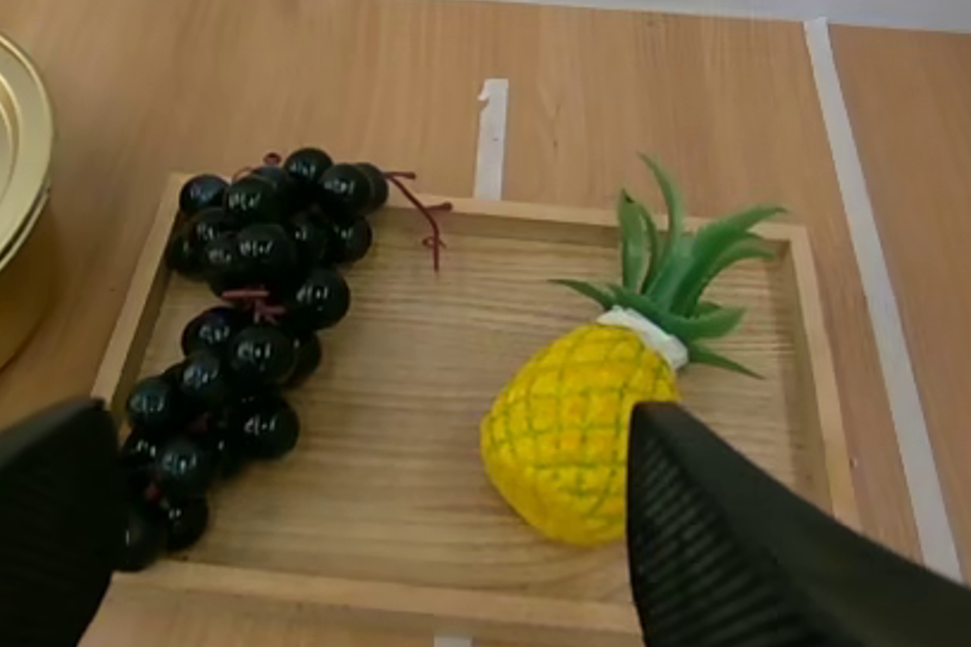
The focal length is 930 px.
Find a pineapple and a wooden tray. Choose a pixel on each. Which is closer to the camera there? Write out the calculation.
Pineapple: at (557, 426), depth ≈ 27.3 cm
Wooden tray: at (382, 526), depth ≈ 31.1 cm
Depths: 27.3 < 31.1
Answer: pineapple
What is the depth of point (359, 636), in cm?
29.7
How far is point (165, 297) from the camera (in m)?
0.36
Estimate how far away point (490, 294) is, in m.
0.37
